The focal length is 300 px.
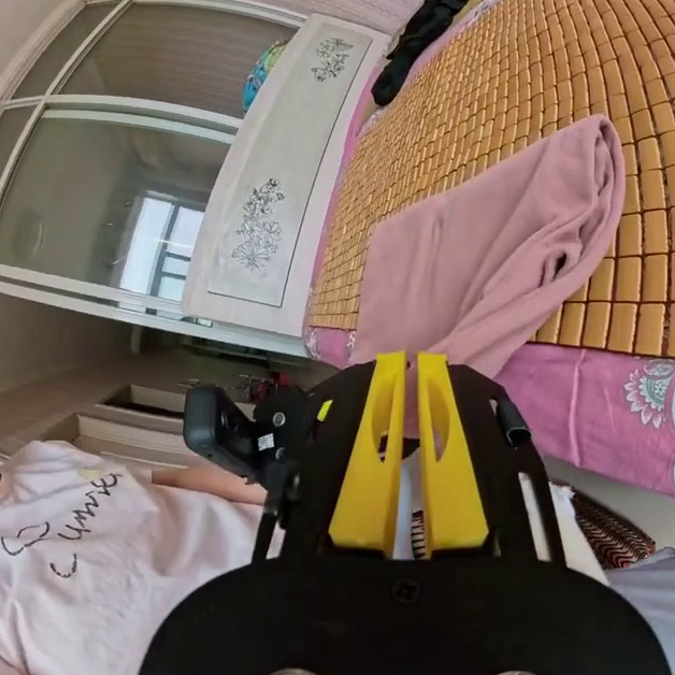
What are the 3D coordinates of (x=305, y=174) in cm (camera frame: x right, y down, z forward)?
(-17.1, -73.3, 128.7)

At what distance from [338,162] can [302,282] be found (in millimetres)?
588

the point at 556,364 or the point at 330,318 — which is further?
the point at 330,318

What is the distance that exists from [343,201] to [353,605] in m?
1.20

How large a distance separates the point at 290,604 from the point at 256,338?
135.5 centimetres

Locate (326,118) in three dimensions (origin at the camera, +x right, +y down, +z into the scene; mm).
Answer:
(-108, -1061, 1283)

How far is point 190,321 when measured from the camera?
4.371ft

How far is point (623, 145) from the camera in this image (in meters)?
0.16

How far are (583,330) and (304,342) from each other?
1106mm

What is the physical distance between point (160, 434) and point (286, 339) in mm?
1823

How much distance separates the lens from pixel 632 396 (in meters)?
0.14

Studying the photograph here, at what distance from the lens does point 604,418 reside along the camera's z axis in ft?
0.53

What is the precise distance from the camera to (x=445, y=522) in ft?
0.18

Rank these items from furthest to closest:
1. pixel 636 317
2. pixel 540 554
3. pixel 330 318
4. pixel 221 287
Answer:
pixel 221 287
pixel 330 318
pixel 636 317
pixel 540 554

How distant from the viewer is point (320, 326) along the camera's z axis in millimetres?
1009

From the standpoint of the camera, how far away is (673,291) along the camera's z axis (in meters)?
0.12

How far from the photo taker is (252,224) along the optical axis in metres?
1.27

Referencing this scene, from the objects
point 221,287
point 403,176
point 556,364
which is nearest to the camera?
point 556,364

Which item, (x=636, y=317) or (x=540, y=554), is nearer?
(x=540, y=554)

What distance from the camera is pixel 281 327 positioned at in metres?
1.30

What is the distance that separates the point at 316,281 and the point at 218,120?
3.327ft

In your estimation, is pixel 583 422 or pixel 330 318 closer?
pixel 583 422

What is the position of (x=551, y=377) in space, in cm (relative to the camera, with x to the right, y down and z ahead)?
(18.0, 3.3, 21.1)
